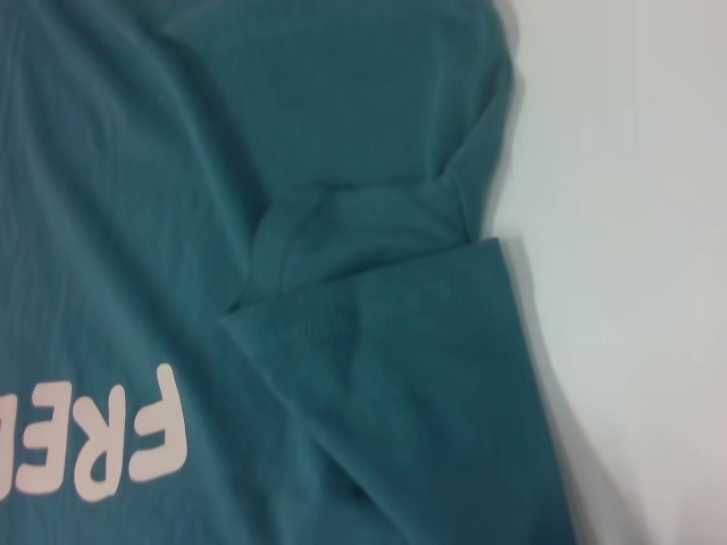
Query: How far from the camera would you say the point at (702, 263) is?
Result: Approx. 22.0 cm
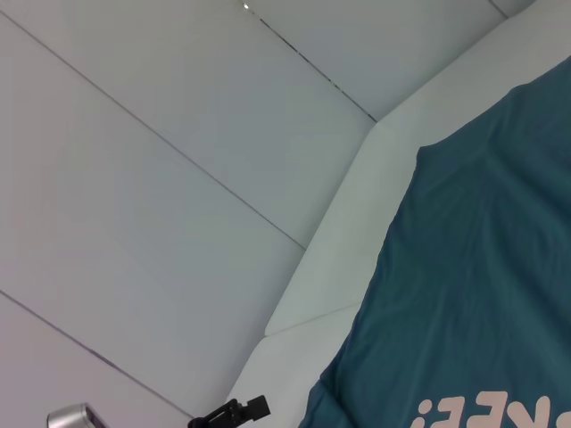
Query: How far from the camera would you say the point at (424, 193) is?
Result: Approx. 76.6 cm
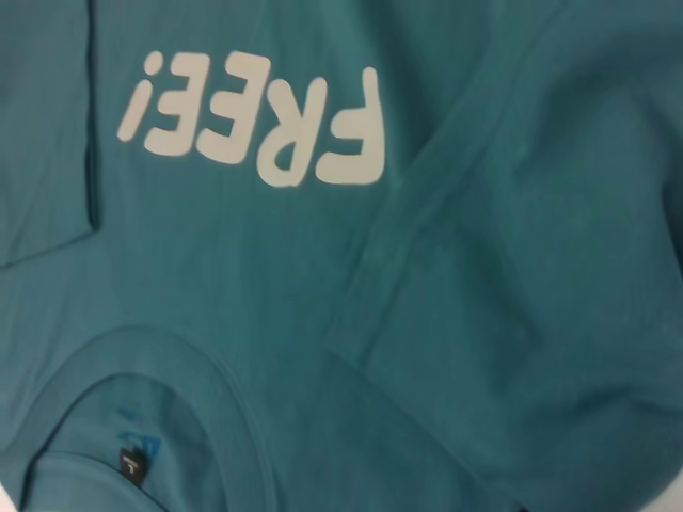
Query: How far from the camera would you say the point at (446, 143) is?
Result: Approx. 24.9 cm
